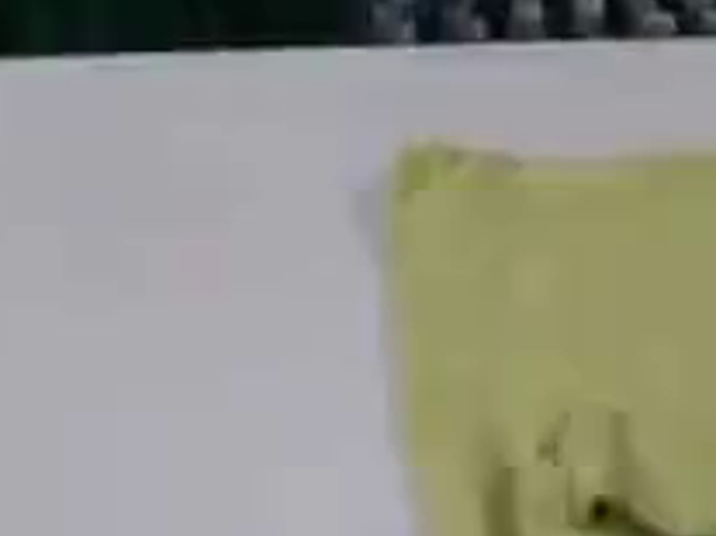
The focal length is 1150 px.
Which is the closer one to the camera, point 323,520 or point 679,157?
point 323,520

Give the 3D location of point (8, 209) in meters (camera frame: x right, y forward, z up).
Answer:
(-0.117, 0.408, 0.019)

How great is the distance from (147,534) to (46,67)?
33.1cm

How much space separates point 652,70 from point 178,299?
0.26 metres

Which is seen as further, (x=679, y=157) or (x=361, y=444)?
(x=679, y=157)

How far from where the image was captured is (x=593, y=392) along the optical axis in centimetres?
28.8

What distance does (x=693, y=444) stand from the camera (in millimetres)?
266

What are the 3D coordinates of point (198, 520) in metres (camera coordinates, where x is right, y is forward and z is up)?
(-0.035, 0.260, -0.057)

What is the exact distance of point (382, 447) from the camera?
0.28 metres

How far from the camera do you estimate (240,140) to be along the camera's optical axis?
0.45 meters

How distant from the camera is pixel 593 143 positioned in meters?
0.43

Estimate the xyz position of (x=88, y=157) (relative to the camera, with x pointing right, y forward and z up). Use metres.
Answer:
(-0.098, 0.445, 0.040)

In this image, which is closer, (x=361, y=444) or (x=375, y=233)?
(x=361, y=444)

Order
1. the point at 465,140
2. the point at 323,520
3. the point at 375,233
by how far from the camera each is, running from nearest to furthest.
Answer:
the point at 323,520
the point at 375,233
the point at 465,140

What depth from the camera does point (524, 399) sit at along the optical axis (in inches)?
11.32

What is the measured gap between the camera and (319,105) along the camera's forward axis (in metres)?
0.48

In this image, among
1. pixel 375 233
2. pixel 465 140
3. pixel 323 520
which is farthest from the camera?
pixel 465 140

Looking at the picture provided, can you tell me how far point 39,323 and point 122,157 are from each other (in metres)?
0.12

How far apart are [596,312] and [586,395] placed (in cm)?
4.4

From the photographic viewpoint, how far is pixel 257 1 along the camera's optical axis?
0.86m

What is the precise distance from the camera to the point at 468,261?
0.35 meters

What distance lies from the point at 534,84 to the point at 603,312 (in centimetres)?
19.0

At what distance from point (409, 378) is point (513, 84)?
22.6 cm
